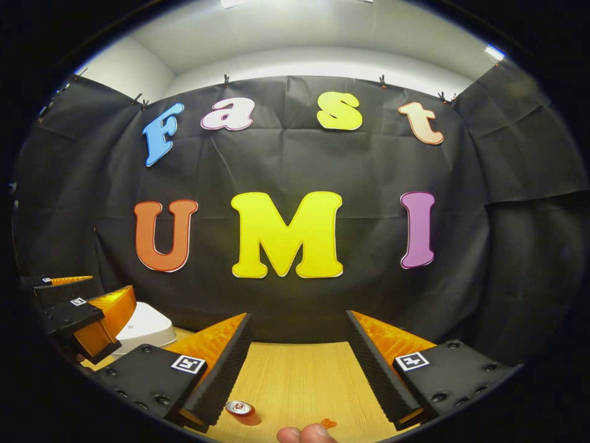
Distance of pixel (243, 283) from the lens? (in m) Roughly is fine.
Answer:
approximately 0.59 m
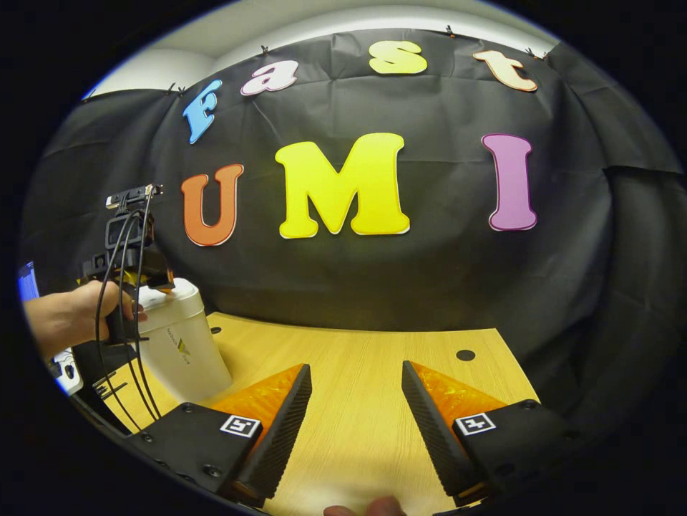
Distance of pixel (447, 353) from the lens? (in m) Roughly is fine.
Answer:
approximately 0.54 m
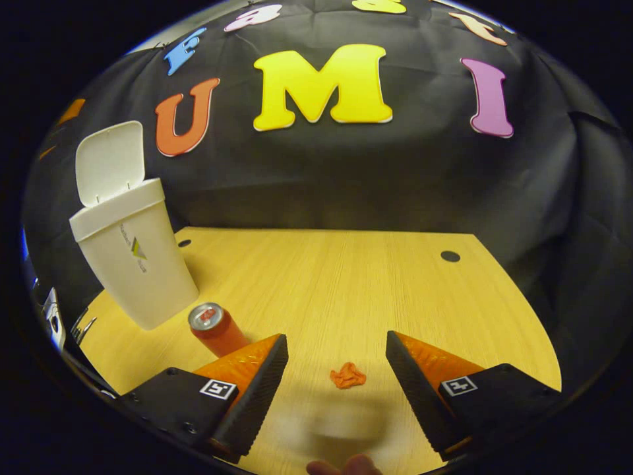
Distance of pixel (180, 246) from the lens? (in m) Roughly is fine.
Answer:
approximately 0.62 m
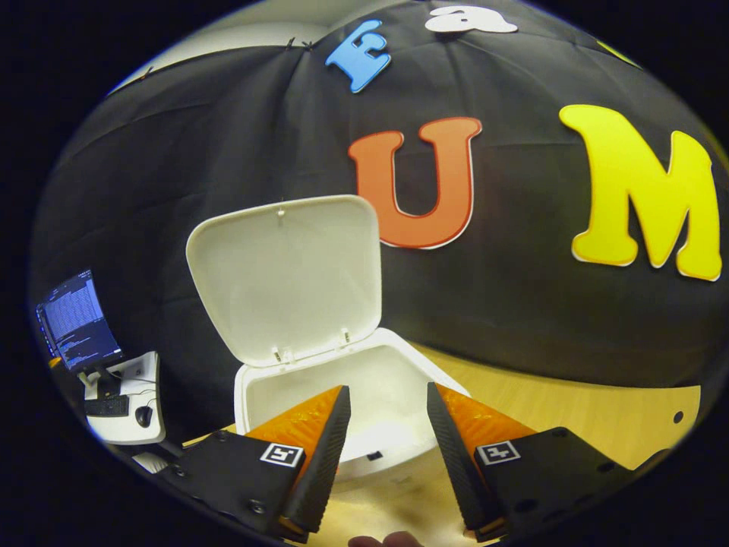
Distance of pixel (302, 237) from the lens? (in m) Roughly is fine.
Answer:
approximately 0.23 m
